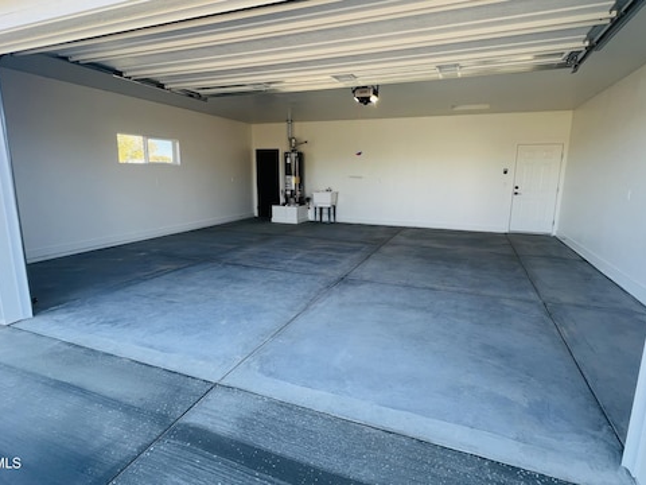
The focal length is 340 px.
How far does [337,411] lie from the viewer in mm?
2010

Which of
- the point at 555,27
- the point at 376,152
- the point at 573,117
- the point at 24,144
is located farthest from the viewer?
the point at 376,152

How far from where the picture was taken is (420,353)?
264 centimetres

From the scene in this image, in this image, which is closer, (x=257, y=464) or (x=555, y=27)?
(x=257, y=464)

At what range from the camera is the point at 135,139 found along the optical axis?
682 centimetres

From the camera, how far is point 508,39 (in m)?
3.16

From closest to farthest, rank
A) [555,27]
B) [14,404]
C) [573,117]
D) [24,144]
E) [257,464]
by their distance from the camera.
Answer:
[257,464] < [14,404] < [555,27] < [24,144] < [573,117]

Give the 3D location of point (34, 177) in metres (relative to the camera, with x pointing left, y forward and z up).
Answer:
(4.30, 5.36, 0.98)

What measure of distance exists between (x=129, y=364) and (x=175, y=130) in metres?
6.25

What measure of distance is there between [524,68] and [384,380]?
12.5 ft

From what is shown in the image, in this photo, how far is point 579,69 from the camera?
4.33m

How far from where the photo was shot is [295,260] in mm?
5438

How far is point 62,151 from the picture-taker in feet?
18.6

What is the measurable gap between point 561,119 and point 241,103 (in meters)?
6.80

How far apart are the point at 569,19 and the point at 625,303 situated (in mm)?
2961

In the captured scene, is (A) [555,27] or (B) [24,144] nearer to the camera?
(A) [555,27]

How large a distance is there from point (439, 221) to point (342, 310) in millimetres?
5930

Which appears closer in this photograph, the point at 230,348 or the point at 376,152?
the point at 230,348

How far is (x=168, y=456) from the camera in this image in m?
1.72

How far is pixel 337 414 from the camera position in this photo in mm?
1986

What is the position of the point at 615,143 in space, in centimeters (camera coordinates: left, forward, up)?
(-425, 476, 143)

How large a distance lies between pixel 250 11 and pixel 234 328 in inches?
102

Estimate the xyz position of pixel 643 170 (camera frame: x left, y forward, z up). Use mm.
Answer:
(-3801, 3868, 851)
